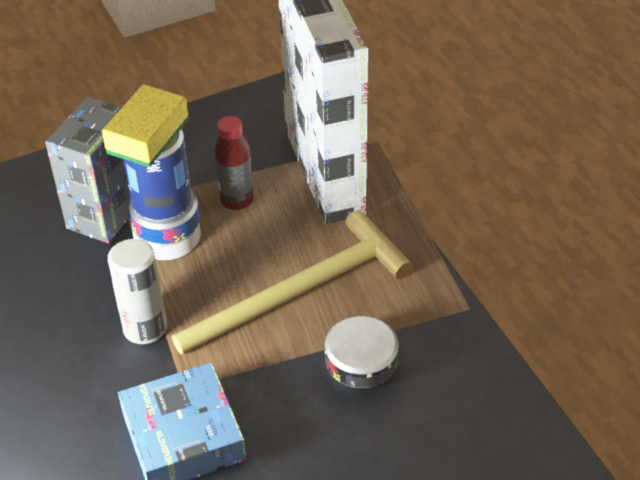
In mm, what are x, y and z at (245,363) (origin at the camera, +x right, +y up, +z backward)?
(-88, -145, -1442)

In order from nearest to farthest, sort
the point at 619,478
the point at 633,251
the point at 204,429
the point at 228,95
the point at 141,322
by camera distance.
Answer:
the point at 204,429 → the point at 141,322 → the point at 228,95 → the point at 619,478 → the point at 633,251

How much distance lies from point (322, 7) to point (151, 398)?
50.0cm

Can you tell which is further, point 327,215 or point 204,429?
point 327,215

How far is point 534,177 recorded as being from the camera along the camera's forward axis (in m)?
2.677

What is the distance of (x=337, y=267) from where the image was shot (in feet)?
4.972

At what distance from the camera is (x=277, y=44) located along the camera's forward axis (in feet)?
9.887

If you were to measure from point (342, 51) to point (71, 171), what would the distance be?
0.371m

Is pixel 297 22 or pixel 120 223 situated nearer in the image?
pixel 297 22

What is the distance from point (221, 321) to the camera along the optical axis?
1.456 meters

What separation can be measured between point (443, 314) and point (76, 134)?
0.497 m

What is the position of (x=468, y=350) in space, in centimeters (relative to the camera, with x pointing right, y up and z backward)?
(17.6, -13.1, -145.0)

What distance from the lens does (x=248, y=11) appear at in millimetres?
3108

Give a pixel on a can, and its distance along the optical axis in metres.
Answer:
(361, 351), 1.407 metres

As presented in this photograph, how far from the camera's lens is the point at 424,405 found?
4.584 ft

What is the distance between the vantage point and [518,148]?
8.994 ft

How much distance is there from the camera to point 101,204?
1.529 metres

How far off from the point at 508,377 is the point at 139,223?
0.484 m
